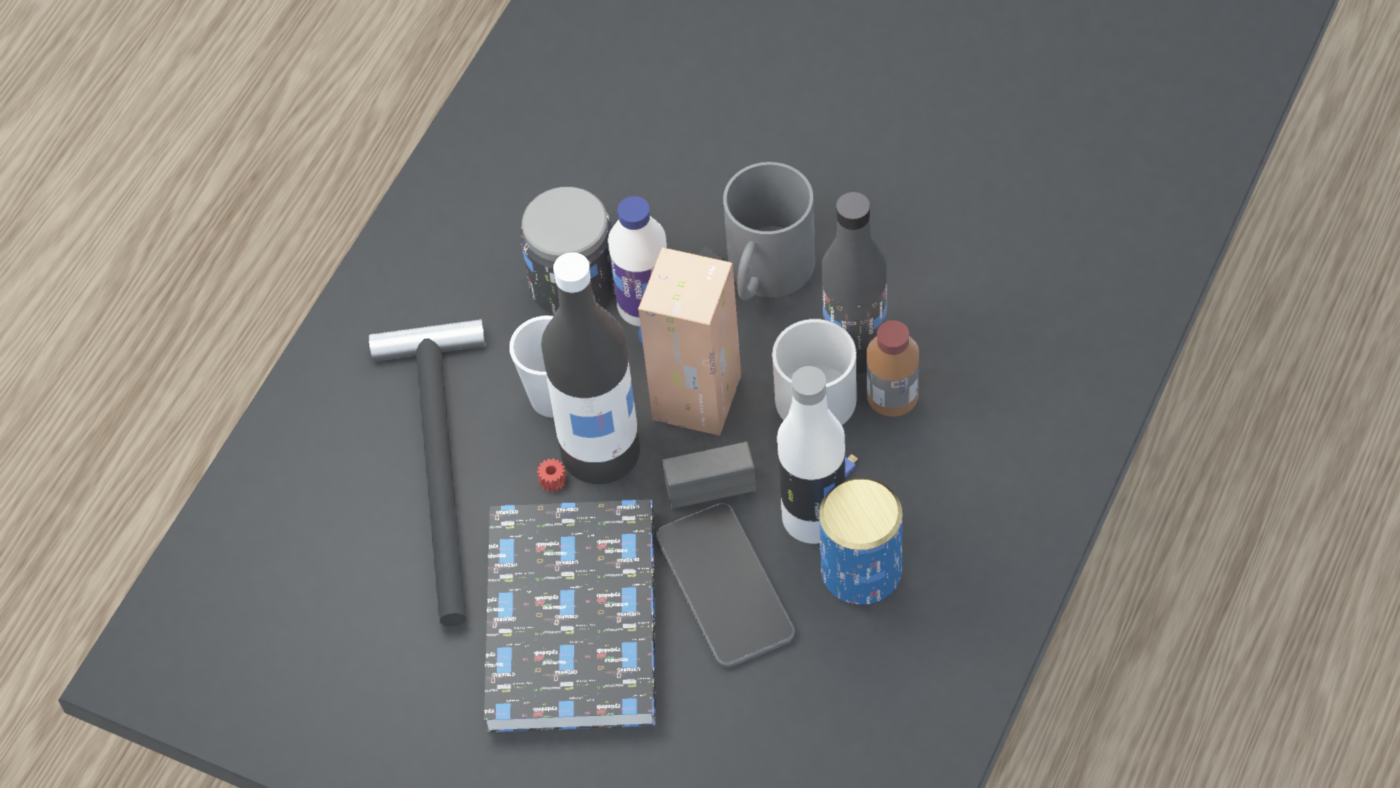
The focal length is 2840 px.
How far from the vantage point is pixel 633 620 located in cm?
257.6

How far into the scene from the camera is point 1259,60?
9.584ft

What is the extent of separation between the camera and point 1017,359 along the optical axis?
2.738 m

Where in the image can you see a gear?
(551, 475)

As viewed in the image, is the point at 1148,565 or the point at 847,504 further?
the point at 1148,565

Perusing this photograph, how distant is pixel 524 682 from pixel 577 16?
801mm

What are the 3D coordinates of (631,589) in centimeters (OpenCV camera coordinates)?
(-6.3, 17.9, 259.4)

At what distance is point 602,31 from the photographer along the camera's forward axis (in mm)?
2990

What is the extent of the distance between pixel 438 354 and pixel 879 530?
502 mm

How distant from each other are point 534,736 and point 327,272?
1.180 m

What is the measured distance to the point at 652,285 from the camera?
257.7 cm

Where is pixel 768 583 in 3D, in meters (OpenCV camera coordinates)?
(0.063, 0.174, 2.609)

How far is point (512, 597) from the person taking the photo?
2.596m

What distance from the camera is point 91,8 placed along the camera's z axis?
3.846 metres

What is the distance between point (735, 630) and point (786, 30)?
0.717 m

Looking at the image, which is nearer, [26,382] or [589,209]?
[589,209]

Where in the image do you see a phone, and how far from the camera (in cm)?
[725,585], 261.0 cm

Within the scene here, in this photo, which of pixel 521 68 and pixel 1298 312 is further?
pixel 1298 312

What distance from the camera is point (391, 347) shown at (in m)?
2.757
